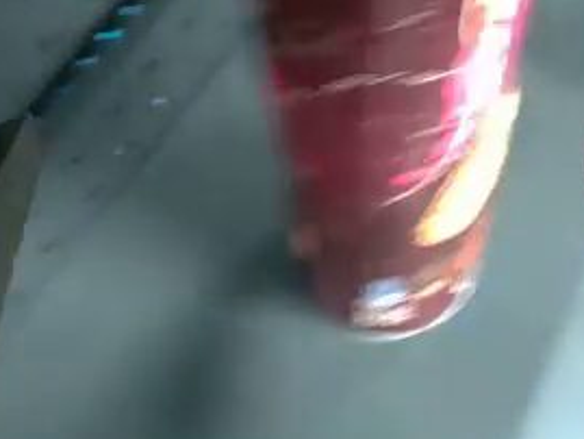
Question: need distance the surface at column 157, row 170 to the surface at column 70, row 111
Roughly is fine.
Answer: 54mm

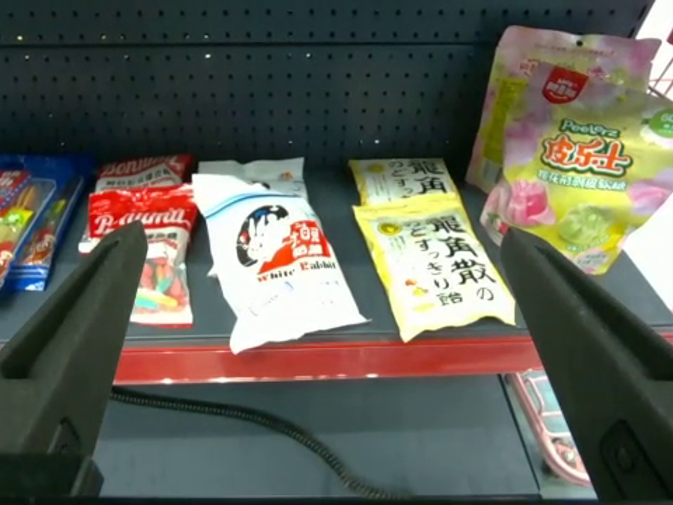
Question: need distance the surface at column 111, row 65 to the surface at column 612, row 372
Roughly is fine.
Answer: 573mm

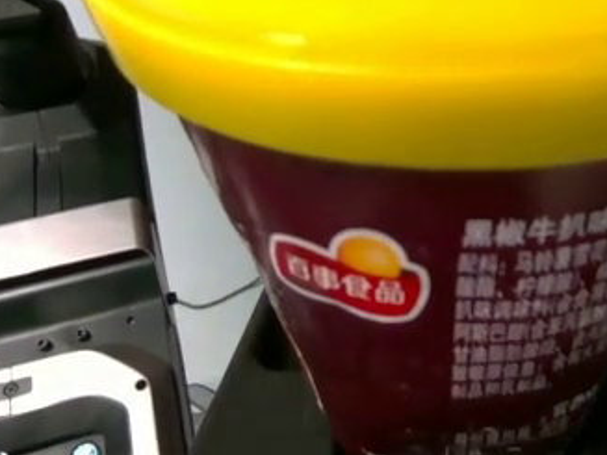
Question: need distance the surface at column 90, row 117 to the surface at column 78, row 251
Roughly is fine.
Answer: 137mm

